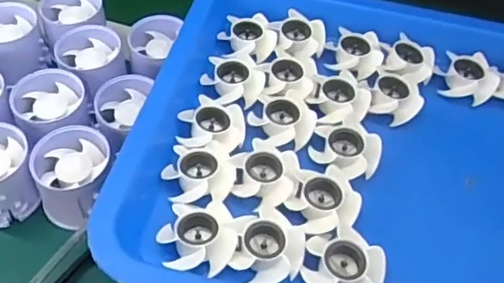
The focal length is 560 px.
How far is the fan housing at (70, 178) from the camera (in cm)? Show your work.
Edge pixels: (72, 125), (72, 231)
Actual span ≈ 7.3 cm
Span in pixels = 231 - 125 = 106 px
Depth = focal length × actual span / span in pixels = 560 × 7.3 / 106 = 38.6 cm
